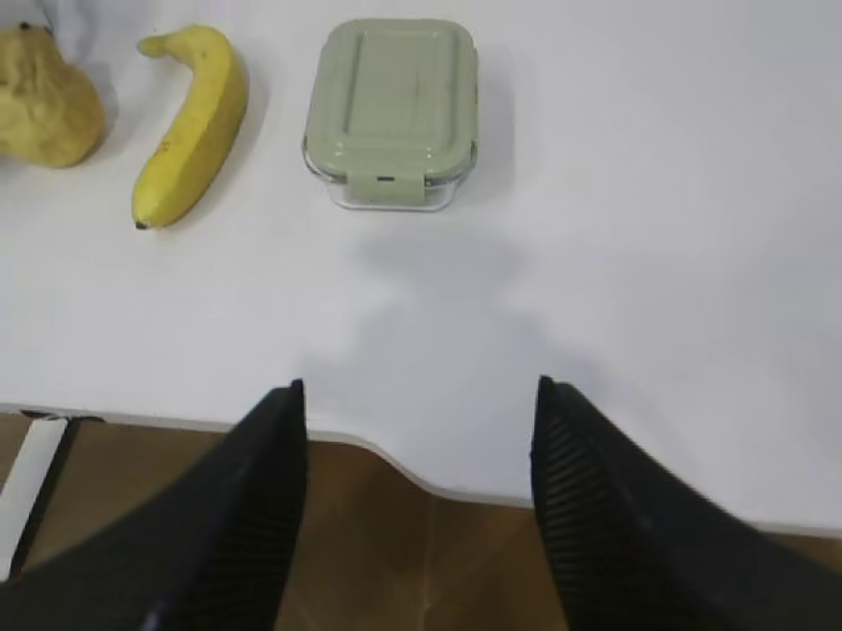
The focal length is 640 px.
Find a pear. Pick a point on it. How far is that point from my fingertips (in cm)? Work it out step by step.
Where the fingertips would meet: pixel (417, 426), depth ≈ 12.1 cm
Pear: pixel (45, 107), depth ≈ 41.5 cm
Forward = object depth - fingertip depth = 41.5 - 12.1 = 29.4 cm
Right of the fingertips ≈ -24.0 cm
Down from the fingertips ≈ -14.3 cm
Distance = √(forward² + right² + down²) = √(29.4² + (-24.0)² + (-14.3)²) = 40.6 cm
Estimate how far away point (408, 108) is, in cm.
39.2
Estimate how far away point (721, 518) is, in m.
0.076
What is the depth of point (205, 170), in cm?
42.5
